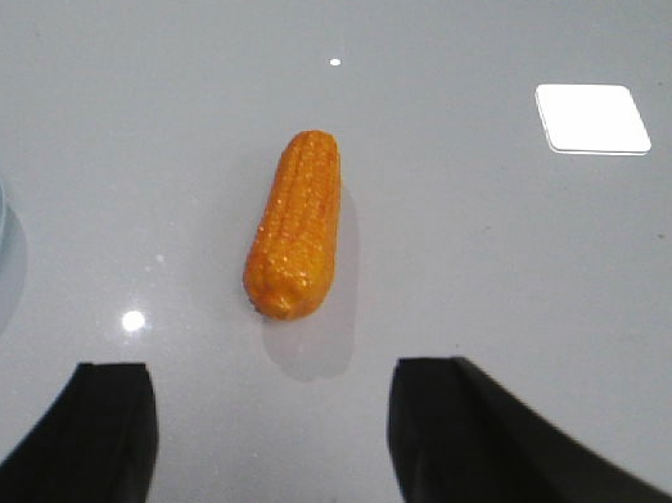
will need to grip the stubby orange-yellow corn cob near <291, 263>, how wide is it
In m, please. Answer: 0.04m
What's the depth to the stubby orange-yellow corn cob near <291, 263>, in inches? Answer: 13in
